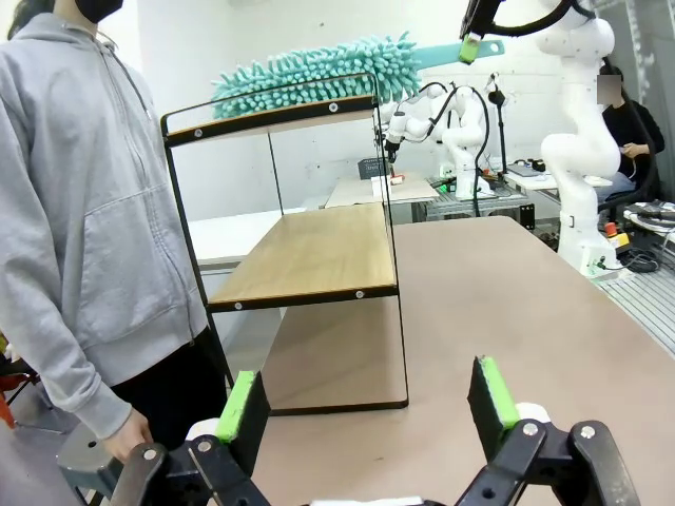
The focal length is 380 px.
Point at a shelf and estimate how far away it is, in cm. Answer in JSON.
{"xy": [305, 253], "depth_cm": 49.6}
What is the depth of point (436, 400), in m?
0.426
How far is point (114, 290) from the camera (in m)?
0.493
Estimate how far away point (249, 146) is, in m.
3.482
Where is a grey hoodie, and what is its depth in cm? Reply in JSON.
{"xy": [84, 211], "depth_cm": 45.7}
